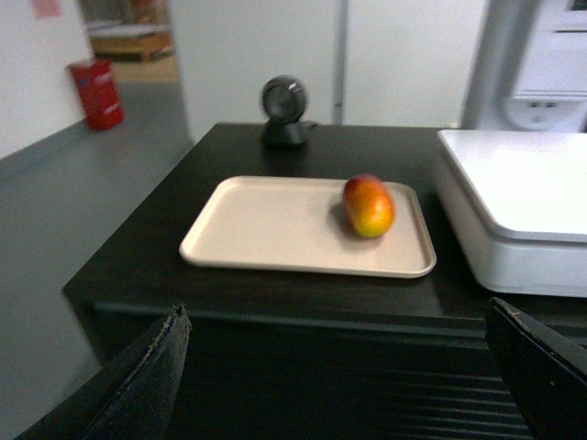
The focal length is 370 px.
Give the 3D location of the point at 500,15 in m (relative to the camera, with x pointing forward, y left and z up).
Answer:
(0.558, -0.300, 0.326)

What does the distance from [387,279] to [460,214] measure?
123mm

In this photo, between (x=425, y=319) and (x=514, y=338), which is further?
(x=425, y=319)

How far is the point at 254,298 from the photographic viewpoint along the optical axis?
39.6 cm

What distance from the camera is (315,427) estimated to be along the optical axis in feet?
1.502

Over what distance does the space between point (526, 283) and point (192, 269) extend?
14.15 inches

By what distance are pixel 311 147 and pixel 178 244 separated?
1.233 ft

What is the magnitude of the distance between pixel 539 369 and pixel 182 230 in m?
0.480

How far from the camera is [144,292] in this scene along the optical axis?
1.328 ft

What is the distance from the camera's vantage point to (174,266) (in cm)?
44.1

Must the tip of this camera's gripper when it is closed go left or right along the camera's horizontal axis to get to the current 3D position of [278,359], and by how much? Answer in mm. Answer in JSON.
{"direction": "left", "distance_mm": 36}

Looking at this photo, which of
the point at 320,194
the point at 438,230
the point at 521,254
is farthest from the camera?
the point at 320,194

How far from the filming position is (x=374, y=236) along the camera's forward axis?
1.511 ft

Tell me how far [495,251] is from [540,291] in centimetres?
6.3

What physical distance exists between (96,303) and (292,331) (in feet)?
0.738

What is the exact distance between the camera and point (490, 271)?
14.44 inches

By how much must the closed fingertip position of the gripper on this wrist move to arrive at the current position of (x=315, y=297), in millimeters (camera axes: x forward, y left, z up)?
(296, -5, -52)

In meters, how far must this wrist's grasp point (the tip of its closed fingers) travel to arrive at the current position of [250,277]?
0.333

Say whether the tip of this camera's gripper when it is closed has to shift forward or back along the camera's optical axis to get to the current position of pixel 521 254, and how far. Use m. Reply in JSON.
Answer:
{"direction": "forward", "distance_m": 0.247}

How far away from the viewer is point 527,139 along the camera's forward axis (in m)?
0.535

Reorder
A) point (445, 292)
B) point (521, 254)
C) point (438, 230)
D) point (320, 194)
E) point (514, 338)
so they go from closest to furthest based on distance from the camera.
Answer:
point (514, 338) → point (521, 254) → point (445, 292) → point (438, 230) → point (320, 194)

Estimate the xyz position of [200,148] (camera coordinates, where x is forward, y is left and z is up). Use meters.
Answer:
(0.755, 0.210, 0.166)

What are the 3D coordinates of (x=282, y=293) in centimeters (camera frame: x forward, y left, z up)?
(40.3, 2.2, -7.2)

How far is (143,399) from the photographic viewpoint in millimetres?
76

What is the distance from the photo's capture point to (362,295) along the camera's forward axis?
397 millimetres

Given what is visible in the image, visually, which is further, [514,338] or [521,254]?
[521,254]

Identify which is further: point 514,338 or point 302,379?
point 302,379
